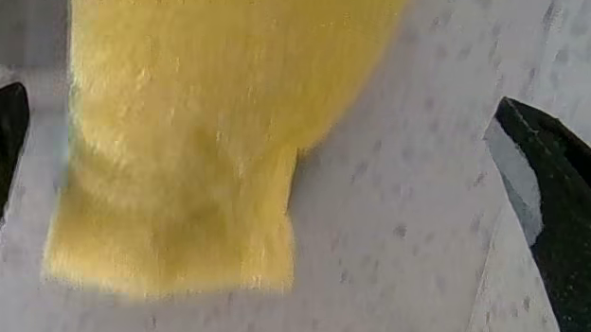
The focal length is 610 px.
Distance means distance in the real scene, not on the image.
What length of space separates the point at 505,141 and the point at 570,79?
0.157 ft

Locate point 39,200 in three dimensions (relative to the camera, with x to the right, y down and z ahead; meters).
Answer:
(-0.060, 0.008, 0.135)

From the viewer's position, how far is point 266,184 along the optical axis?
0.117m

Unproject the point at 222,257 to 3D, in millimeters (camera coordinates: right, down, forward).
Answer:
(-15, 19, 123)

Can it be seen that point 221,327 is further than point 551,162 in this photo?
Yes

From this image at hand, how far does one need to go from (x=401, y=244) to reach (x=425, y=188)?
17 millimetres

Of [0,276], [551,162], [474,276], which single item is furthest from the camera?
[474,276]

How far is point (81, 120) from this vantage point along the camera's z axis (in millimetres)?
106

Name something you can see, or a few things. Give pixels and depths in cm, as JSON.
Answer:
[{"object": "yellow sponge", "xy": [213, 57], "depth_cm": 10.1}]

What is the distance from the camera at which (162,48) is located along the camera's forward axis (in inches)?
3.86

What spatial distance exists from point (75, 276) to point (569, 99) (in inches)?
4.74

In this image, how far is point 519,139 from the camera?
11.1cm

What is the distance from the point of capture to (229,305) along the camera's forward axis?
16.0cm

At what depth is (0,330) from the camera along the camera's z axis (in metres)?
0.145

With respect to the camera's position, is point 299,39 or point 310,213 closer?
point 299,39

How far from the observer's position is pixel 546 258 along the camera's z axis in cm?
10.2

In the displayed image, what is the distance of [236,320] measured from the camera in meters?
0.161

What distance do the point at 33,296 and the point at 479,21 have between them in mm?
125
